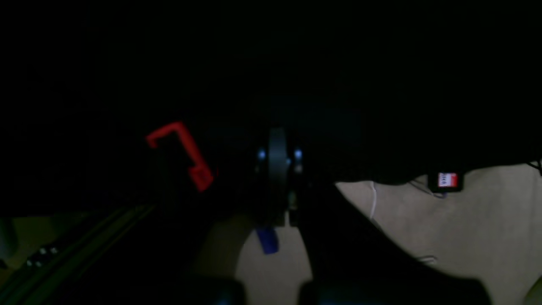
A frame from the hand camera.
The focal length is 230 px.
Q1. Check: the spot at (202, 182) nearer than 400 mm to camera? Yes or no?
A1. Yes

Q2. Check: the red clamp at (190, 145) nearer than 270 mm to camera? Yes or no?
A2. Yes

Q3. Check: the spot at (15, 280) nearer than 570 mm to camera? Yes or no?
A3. Yes

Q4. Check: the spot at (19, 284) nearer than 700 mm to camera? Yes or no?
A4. Yes

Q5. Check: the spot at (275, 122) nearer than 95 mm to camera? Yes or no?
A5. No

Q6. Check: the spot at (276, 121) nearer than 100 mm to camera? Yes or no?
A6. No

